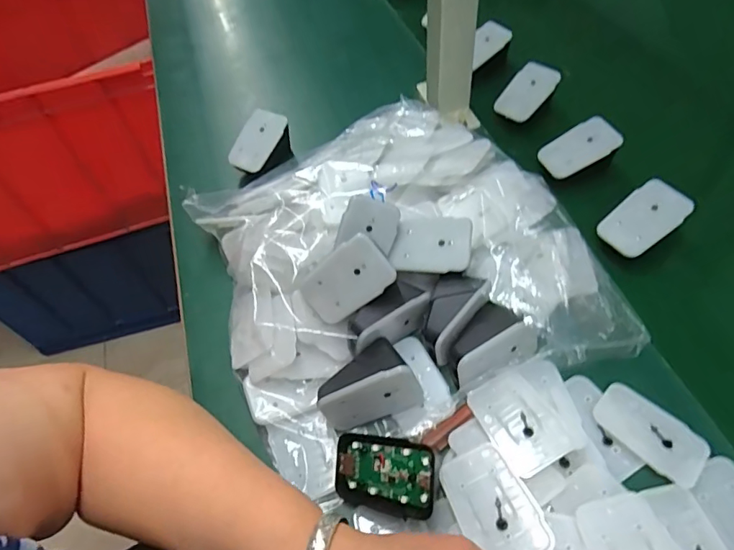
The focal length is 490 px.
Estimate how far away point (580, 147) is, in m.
0.47
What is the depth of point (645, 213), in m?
0.42
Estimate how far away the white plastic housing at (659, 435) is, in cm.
33.2
